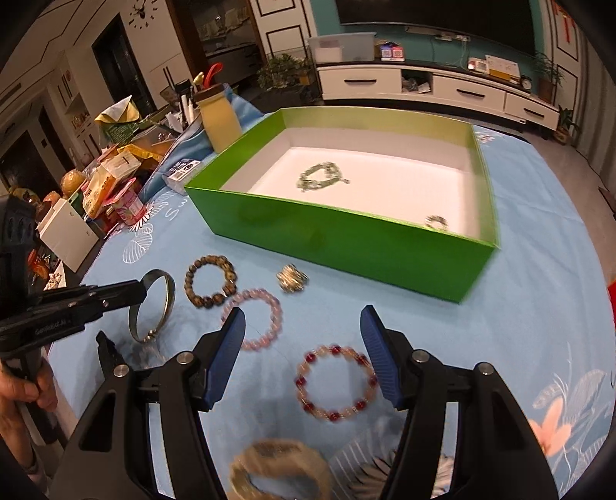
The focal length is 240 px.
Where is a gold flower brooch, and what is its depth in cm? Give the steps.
Position in the image: (293, 278)
Edge pixels: (281, 269), (302, 290)
Apparent span = sqrt((302 - 281)^2 + (290 - 269)^2) = 30 px
Actual span: about 2.5 cm
Depth = focal length * actual span / apparent span = 240 * 2.5 / 30 = 20.0 cm
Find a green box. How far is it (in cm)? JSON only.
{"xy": [347, 239], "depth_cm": 16.3}
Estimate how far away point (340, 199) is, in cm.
25.9
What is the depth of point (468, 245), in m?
0.113
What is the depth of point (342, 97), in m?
1.489
